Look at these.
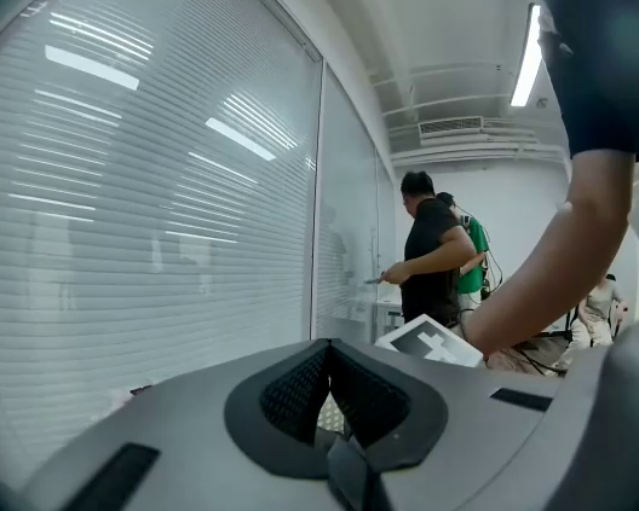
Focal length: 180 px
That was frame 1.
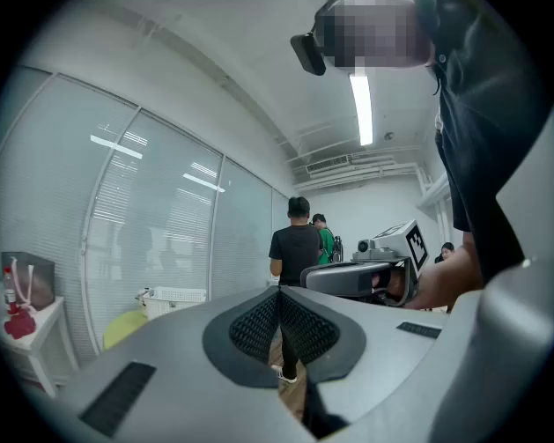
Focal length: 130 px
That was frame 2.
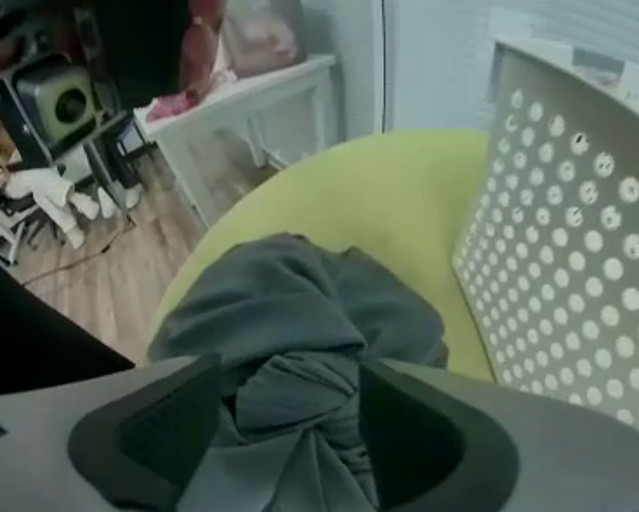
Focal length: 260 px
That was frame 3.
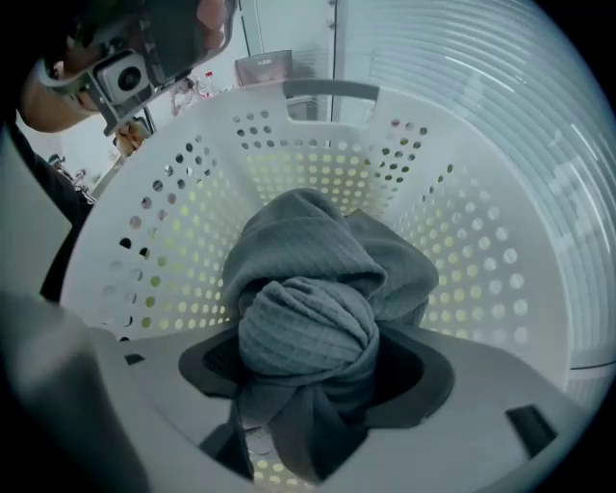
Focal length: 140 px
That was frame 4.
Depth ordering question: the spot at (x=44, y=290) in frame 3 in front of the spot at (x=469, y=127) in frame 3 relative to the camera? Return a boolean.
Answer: False
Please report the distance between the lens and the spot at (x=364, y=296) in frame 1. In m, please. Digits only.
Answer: 1.288
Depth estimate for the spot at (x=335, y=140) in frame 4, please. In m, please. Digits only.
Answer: 0.135
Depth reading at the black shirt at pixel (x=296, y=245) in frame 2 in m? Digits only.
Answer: 0.970
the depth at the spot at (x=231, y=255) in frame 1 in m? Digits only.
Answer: 0.460
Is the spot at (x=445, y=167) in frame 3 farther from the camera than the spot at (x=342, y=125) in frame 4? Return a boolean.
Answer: True
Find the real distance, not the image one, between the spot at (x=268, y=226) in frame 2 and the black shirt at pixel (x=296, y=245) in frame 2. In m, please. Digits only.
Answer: 1.121
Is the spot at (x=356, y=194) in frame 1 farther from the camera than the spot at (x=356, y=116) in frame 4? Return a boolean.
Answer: True
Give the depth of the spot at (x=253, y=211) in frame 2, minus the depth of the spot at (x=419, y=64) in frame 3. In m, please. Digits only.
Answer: 1.273
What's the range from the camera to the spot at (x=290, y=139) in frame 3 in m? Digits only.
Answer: 1.261
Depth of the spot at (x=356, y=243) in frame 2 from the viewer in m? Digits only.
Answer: 2.547
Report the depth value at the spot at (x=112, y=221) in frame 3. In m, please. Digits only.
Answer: 1.444
